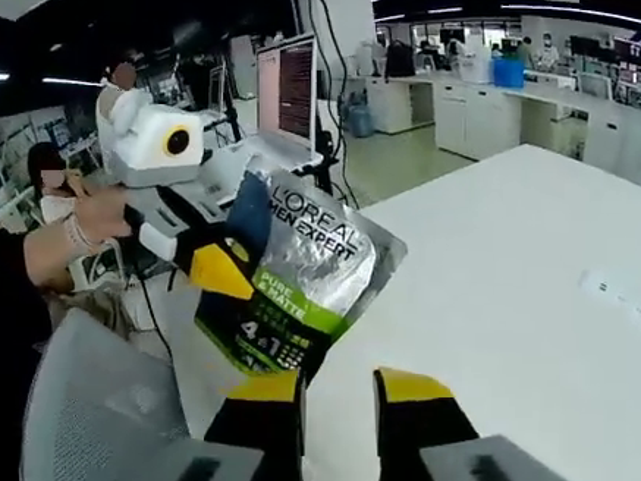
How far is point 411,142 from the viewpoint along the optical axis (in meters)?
3.193

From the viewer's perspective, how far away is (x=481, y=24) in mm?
3914

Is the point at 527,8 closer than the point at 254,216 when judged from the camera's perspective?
No

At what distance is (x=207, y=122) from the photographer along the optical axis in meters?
1.296

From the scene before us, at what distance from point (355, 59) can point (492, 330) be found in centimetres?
403.5

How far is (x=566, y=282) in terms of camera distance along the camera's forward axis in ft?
1.187

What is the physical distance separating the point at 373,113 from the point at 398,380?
3.833 meters

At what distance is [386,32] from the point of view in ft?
14.756

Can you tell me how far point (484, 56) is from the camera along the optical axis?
2095mm

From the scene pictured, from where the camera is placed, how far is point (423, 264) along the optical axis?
0.476 meters

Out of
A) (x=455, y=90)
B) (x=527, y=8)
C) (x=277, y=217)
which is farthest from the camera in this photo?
(x=527, y=8)

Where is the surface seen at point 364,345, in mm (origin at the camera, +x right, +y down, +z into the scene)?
(54, 132, 370)

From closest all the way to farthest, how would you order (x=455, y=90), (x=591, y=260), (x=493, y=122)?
(x=591, y=260)
(x=493, y=122)
(x=455, y=90)

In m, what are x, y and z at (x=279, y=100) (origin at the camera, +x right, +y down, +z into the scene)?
(-0.096, -0.313, 0.640)

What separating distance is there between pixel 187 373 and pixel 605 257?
2.300 ft

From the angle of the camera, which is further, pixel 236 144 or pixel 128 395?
pixel 236 144

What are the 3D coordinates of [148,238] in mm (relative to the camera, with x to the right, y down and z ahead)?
(-129, -1, 207)

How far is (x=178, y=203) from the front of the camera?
0.818 ft

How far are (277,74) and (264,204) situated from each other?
21.59 inches

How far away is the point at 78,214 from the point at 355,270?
26.9cm

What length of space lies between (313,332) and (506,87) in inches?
106.67

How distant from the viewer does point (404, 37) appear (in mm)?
4492
